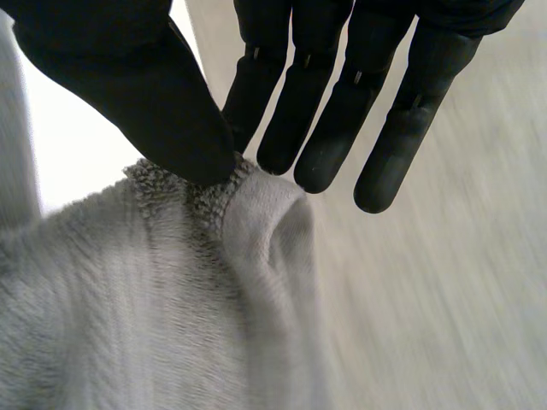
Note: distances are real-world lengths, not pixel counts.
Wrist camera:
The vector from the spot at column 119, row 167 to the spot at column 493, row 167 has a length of 55.3 cm.
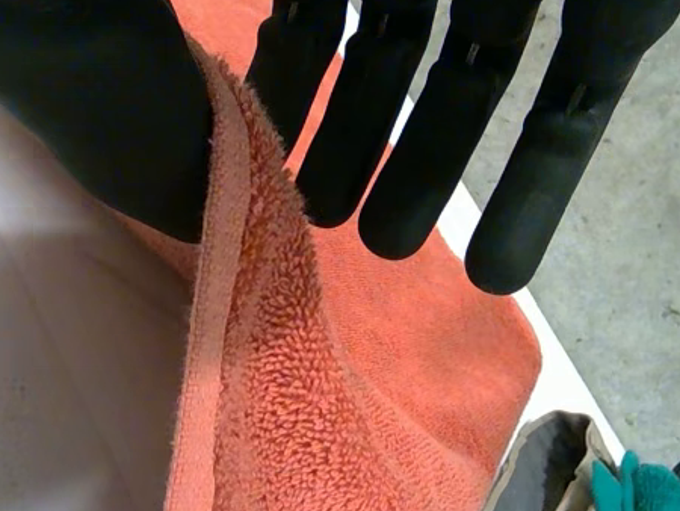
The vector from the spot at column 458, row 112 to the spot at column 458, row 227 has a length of 41.9 cm.
